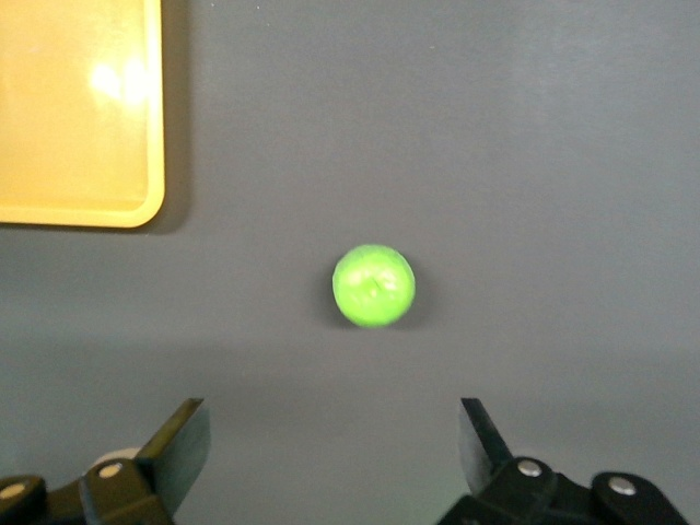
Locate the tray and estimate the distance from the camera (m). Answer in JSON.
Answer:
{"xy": [77, 108], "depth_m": 0.405}

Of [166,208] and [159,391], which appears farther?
[159,391]

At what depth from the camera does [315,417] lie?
1.453 ft

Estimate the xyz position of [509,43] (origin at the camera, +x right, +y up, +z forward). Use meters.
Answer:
(0.143, 0.203, 0.385)

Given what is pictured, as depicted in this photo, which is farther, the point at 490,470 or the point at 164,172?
the point at 164,172

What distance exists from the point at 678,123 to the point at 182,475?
482 mm

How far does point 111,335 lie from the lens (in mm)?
437

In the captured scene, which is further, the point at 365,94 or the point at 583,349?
the point at 583,349

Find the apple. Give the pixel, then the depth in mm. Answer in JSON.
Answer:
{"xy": [374, 286], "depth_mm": 353}

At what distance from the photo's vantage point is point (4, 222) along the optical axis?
1.321 ft

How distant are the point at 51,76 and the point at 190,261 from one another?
21.9 cm

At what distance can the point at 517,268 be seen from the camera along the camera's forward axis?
1.358 ft

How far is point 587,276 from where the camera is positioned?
41.2 cm

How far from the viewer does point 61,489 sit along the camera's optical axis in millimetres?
107

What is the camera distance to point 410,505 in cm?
45.4

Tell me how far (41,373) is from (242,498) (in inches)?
9.97

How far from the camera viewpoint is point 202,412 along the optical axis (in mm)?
148

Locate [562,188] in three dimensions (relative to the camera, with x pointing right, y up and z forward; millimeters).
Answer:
(200, 72, 402)

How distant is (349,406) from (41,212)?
0.356 meters
